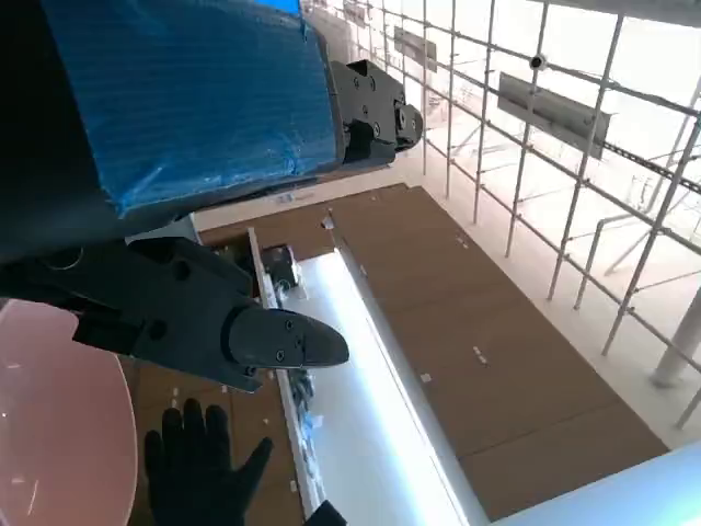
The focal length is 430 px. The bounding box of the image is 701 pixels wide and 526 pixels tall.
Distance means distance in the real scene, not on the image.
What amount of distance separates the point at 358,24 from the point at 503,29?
5.625ft

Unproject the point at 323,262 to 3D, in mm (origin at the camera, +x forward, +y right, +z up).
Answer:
(2691, -158, 21)

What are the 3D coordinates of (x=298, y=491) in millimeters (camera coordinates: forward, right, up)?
(1604, -190, -847)

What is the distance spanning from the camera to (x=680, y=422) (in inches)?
70.12

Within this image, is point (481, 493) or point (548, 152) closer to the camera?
point (481, 493)

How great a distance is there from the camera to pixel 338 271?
263.1 cm

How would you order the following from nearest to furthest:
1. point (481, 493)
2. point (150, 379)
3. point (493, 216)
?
point (481, 493) → point (150, 379) → point (493, 216)

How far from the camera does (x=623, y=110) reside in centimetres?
206.1

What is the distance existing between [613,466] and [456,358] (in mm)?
682

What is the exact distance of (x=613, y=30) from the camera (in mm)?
1948

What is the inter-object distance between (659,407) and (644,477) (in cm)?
119.0

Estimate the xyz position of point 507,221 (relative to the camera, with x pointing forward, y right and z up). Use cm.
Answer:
(286.5, 106.0, 29.3)

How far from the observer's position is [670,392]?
1877 mm

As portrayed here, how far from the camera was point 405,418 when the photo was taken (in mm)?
1887

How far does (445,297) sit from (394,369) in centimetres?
48.8

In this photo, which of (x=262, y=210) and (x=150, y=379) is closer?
(x=150, y=379)

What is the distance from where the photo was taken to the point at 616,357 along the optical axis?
2044mm

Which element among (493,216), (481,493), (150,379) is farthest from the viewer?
(493,216)

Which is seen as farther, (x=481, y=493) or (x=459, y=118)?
(x=459, y=118)

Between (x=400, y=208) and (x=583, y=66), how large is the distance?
128.0cm

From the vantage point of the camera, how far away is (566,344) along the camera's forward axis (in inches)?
75.62

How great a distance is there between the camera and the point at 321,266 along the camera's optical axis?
267.2 centimetres

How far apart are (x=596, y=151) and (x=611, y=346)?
0.980m
